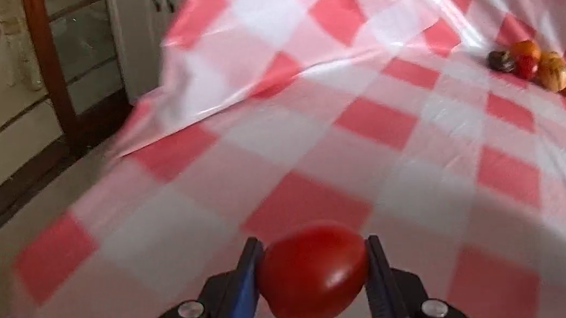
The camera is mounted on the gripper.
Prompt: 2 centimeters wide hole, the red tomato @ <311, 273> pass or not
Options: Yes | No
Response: No

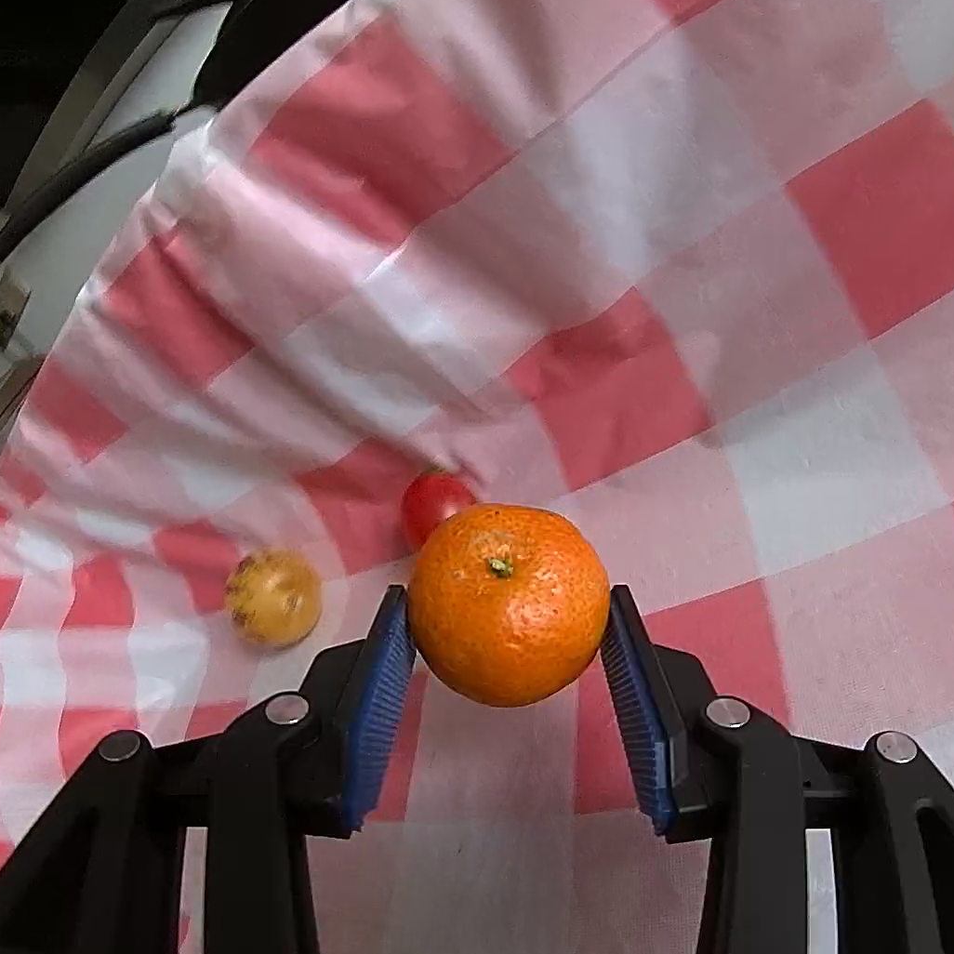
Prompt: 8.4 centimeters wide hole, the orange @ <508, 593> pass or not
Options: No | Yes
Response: Yes

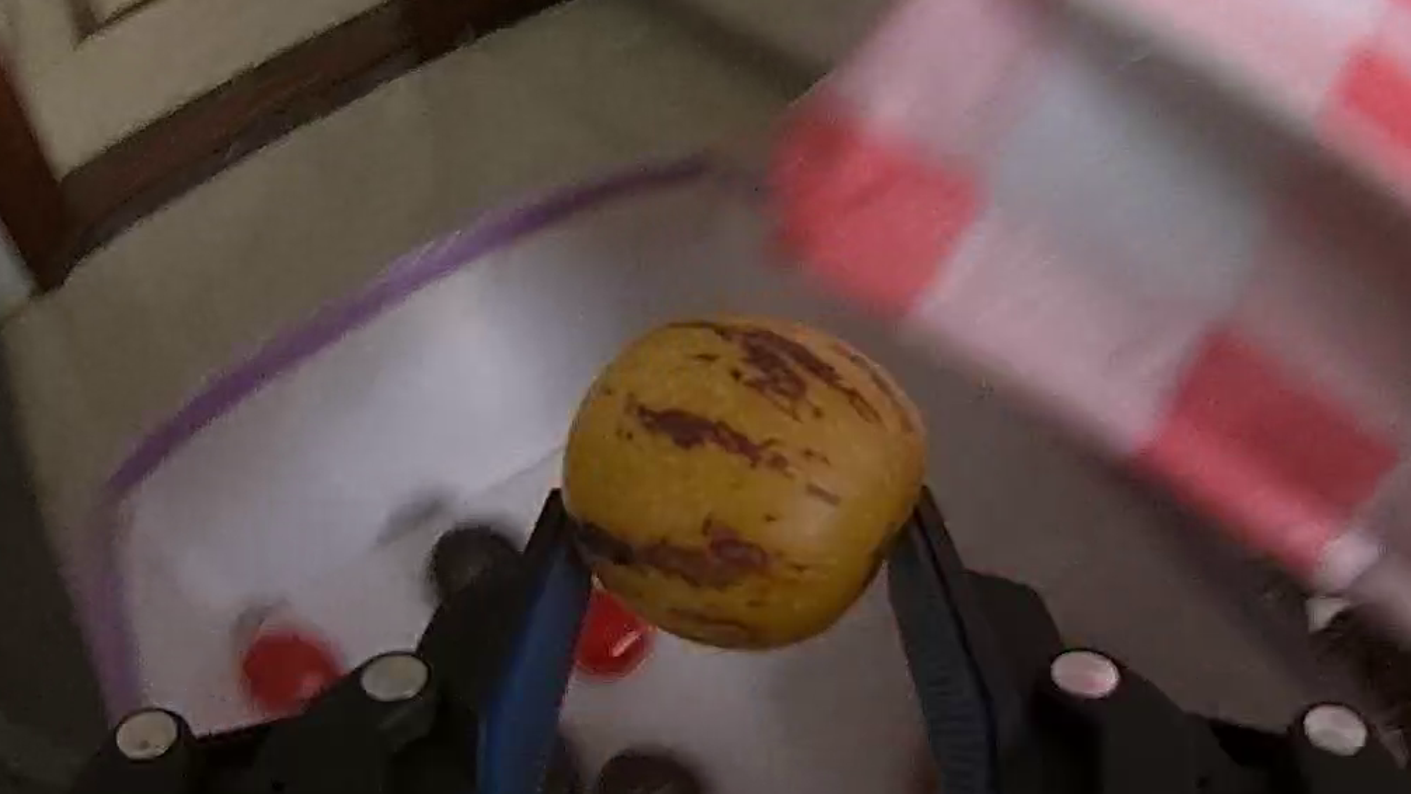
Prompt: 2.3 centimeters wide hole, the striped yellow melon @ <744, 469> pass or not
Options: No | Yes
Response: No

